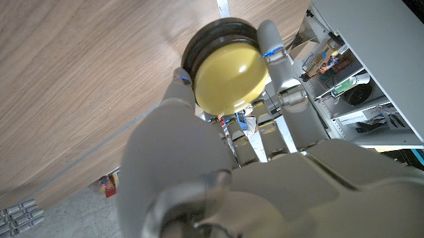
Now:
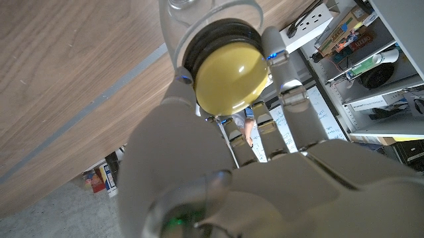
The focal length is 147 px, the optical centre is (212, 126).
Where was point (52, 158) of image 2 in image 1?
[94, 159]
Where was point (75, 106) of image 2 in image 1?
[126, 120]
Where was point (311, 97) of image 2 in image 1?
hidden
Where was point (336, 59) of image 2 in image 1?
[322, 79]
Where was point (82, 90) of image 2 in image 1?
[133, 111]
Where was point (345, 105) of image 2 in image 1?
[333, 119]
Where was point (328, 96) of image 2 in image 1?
[318, 111]
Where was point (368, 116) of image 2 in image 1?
[354, 129]
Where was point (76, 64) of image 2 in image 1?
[137, 98]
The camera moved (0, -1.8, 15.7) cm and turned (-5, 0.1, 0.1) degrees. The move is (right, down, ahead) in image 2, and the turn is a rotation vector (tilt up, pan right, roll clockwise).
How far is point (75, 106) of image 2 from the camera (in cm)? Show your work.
In image 1: (126, 120)
Lens distortion: small
Corrected for the turn = (126, 120) rotated by (5, -0.1, -0.1) degrees = (125, 107)
Shift in x = 125 - 75 = 50 px
Pixels from centre = 125 - 212 = -87 px
Depth = (focal length * move right - pixels from centre * move ahead) / shift = (147 * 0 - (-87) * 15.7) / 50 = (0 - (-1365.9)) / 50 = 1365.9 / 50 = 27.3 cm
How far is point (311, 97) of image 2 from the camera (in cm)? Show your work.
In image 1: hidden, so can't triangulate
Depth ≈ 175.5 cm
